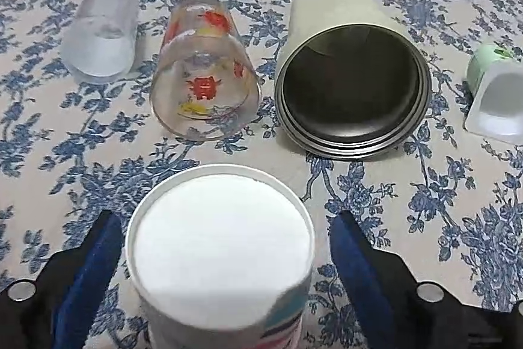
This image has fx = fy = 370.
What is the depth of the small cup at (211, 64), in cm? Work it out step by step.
Physical size ≈ 6.8 cm
Opposite edges: (150, 91), (245, 50)
Size in the image = √((245 − 150)² + (91 − 50)²) = 103 px
Depth = focal length × physical size ÷ size in the image = 370 × 6.8 ÷ 103 = 24.4 cm
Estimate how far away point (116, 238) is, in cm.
10.7
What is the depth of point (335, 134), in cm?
22.6
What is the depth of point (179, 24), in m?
0.241
